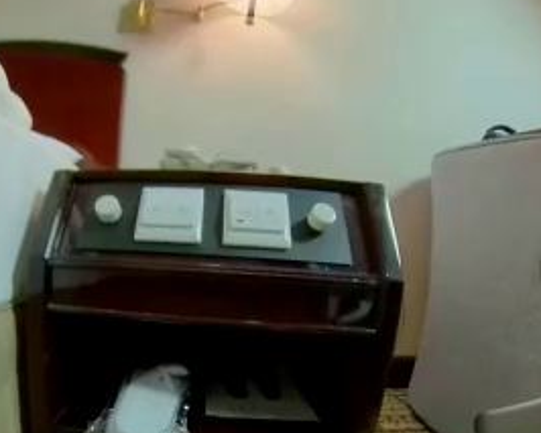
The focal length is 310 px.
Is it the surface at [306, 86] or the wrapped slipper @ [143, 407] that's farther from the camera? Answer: surface at [306, 86]
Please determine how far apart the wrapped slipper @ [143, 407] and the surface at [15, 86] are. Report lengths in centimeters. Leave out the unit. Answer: 109.7
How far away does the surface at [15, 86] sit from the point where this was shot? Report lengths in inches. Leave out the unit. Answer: 31.5
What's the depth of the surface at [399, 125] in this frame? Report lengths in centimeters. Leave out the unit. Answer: 106.9
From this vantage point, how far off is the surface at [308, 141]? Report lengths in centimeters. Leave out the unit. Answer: 99.0
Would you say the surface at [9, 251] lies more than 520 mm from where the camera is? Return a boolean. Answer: False
